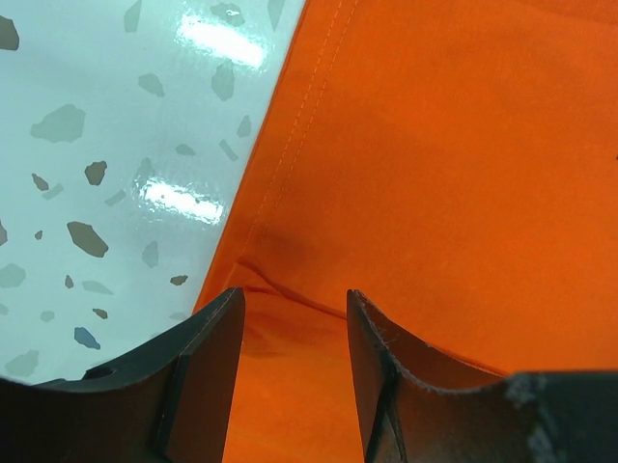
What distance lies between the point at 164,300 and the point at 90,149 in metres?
0.080

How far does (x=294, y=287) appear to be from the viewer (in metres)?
0.195

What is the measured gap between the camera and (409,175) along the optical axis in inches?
7.10

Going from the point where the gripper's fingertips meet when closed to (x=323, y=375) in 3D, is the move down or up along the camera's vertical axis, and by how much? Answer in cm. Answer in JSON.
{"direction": "down", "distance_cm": 5.5}

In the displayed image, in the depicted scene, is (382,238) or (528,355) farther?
(528,355)

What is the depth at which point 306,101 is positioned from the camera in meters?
0.166

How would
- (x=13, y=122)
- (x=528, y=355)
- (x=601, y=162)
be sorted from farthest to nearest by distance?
(x=528, y=355), (x=601, y=162), (x=13, y=122)

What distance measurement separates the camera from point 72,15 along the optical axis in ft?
0.492

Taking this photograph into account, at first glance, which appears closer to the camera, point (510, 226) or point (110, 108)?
point (110, 108)

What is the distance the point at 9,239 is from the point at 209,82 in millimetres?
121

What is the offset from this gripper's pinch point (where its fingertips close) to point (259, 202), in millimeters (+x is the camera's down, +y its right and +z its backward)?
(-40, -18, -31)

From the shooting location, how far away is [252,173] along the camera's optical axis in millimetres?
174

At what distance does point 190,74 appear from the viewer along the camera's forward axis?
16.0cm

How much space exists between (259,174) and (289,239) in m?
0.035

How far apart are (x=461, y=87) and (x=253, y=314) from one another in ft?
0.486

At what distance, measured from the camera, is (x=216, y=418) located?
102 mm

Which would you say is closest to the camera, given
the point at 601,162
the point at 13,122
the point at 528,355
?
the point at 13,122

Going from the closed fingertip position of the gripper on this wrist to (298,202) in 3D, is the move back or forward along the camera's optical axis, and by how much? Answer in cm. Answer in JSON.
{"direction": "forward", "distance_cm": 3.2}

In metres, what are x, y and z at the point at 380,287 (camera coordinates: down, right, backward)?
(0.028, 0.034, -0.198)

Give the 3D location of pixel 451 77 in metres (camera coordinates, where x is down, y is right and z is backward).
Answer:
(-0.070, 0.061, -0.167)

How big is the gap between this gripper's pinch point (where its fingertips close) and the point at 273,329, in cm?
5.8

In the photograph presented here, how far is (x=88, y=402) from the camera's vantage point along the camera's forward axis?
0.044 meters

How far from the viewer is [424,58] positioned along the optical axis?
0.538ft

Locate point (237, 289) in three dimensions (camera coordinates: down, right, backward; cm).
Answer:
(2.1, -2.9, -14.0)

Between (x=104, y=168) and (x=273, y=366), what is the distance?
0.431 feet

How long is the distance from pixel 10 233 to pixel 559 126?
26.6 centimetres
